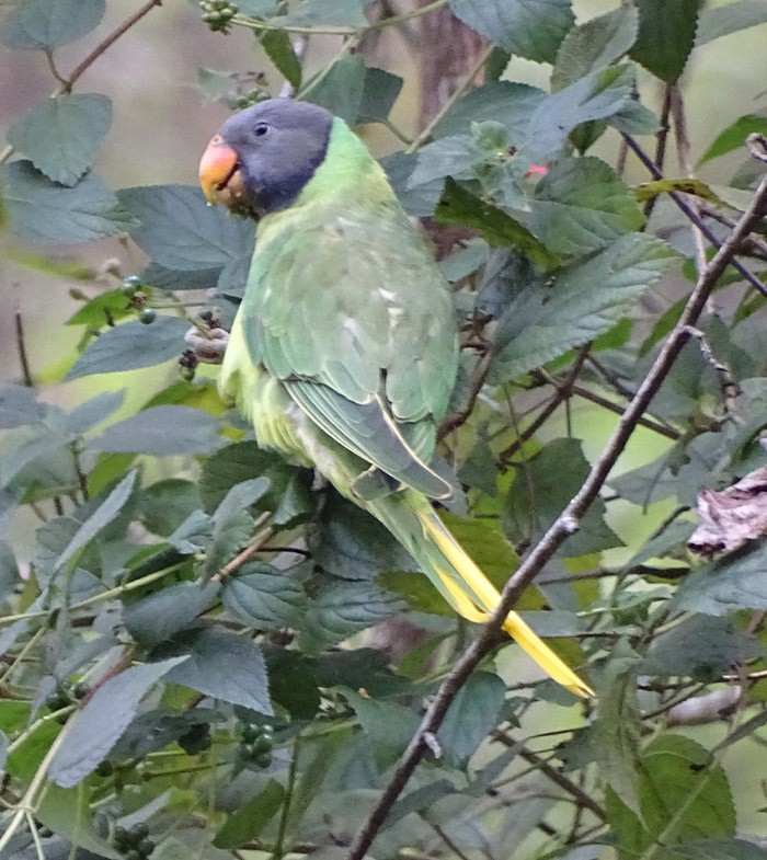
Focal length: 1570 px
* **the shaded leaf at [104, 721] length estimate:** 6.9 centimeters
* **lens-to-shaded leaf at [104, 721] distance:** 60.9 centimeters
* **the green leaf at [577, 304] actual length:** 9.2 centimeters
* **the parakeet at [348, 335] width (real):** 11.9 centimeters
